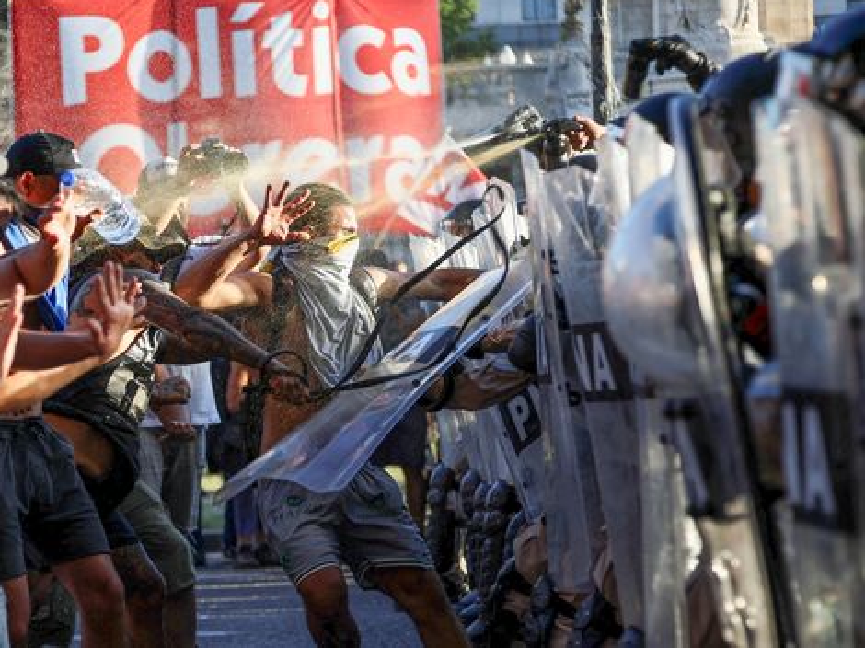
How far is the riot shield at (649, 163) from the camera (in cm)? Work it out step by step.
Edge pixels: (632, 112), (642, 193)
Real size ≈ 17.7 cm
Size in pixels = √((642 - 632)² + (193 - 112)²) = 82 px
Focal length ≈ 2650 px
Distance from the camera = focal length · real size / size in pixels = 2650 · 17.7 / 82 = 572.0 cm
